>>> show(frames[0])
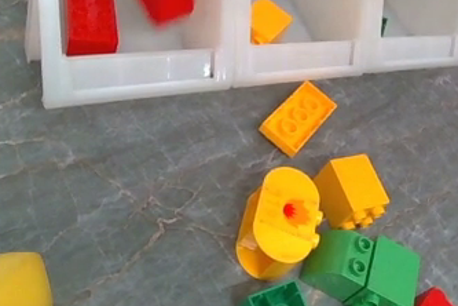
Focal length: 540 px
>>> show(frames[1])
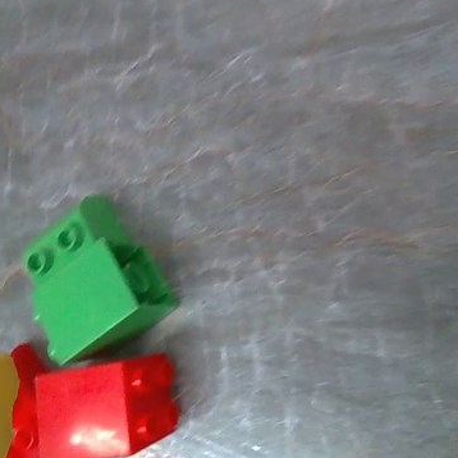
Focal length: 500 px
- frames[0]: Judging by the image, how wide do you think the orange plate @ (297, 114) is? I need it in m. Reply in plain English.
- 0.034 m, roughly.
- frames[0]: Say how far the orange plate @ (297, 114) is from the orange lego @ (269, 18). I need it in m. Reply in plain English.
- approx 0.079 m
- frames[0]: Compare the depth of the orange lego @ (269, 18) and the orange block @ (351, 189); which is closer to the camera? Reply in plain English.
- It's the orange block.
